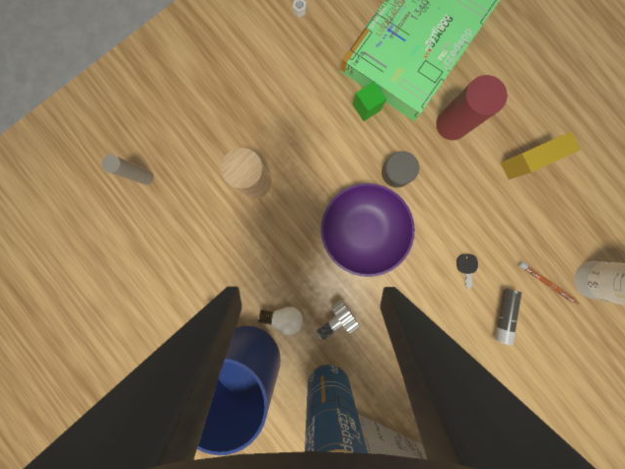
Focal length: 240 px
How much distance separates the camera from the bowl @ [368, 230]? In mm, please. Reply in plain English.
308 mm or so.
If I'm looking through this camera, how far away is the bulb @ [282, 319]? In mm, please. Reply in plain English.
It's roughly 279 mm from the lens.
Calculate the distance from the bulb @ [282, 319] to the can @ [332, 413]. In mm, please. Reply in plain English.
I get 103 mm.
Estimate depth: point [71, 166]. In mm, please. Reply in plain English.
Roughly 317 mm.
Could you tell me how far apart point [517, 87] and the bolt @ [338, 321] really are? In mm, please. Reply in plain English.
382 mm or so.
